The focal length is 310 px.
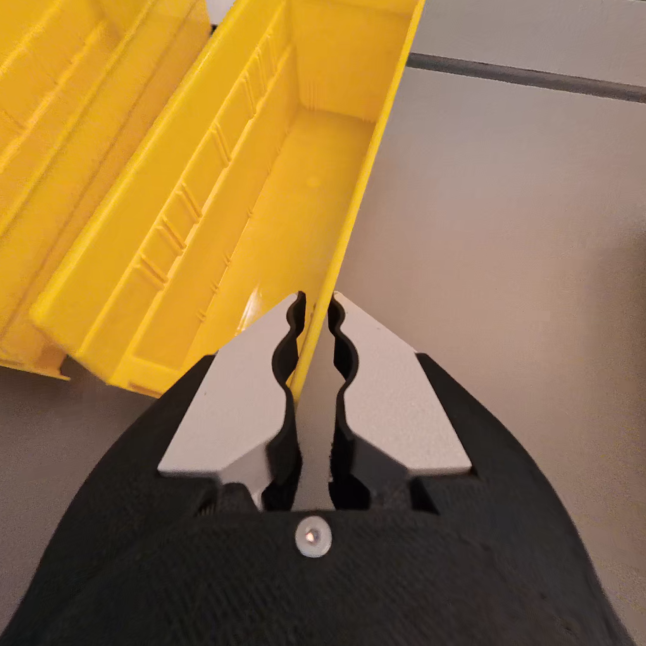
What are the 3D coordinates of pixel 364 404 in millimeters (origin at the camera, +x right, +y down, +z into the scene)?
(10, 20, 79)

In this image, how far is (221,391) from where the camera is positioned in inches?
3.22

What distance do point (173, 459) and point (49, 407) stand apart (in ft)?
0.645

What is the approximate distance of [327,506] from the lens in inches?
7.20

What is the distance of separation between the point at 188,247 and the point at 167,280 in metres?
0.024

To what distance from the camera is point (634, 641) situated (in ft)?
0.540

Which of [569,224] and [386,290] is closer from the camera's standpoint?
[386,290]

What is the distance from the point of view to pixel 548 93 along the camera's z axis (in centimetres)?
30.6

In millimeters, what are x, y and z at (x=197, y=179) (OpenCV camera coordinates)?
(-71, -81, 173)

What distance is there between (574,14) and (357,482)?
0.536 meters

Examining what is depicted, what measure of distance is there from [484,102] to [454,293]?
0.211 metres

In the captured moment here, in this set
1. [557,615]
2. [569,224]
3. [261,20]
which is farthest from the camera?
[569,224]

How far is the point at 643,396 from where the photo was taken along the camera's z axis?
0.208 metres

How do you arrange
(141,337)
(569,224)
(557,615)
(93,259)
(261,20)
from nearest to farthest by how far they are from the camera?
(557,615)
(93,259)
(141,337)
(261,20)
(569,224)

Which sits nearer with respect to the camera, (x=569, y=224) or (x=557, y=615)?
(x=557, y=615)

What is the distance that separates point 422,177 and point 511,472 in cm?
26.1

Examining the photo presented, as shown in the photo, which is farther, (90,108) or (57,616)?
(90,108)

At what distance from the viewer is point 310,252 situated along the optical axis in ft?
0.774

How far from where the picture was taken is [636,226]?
0.253m

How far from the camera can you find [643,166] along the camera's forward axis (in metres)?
0.275

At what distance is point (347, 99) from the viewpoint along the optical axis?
0.880 feet

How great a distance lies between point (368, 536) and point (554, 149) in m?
0.359

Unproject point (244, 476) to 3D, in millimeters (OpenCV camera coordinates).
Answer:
(-17, 33, 67)
